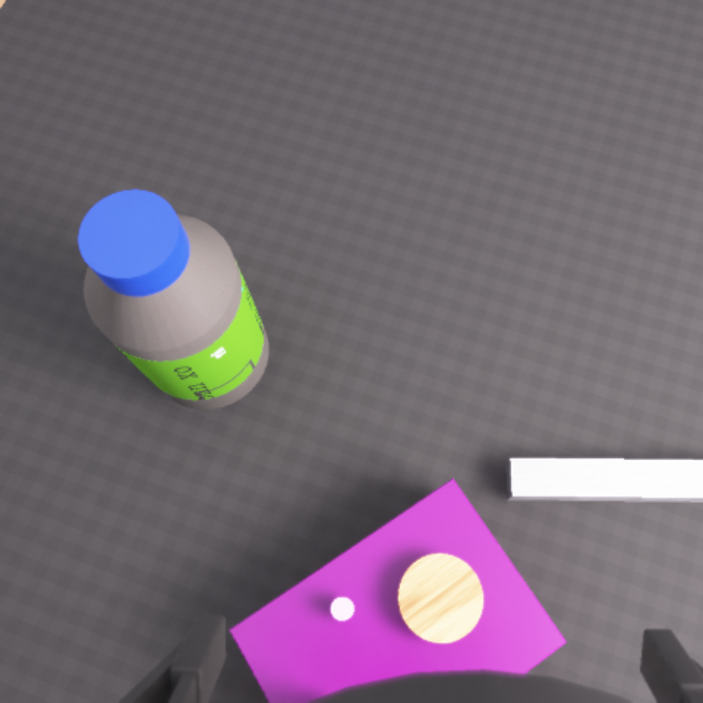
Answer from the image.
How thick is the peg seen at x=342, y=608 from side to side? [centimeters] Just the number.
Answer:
0.7
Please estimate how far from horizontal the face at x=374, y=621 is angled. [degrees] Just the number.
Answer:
0
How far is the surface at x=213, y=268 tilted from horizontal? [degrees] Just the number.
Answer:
58
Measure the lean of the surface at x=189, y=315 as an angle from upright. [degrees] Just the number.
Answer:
32
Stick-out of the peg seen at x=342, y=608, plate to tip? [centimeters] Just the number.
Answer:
0.8
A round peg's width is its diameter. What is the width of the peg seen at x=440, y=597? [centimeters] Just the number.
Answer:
2.9
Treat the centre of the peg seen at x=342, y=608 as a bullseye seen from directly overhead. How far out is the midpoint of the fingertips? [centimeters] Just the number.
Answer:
2.6
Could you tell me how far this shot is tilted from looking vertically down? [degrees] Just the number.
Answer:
20
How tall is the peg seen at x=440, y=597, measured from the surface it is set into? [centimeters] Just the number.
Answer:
0.7
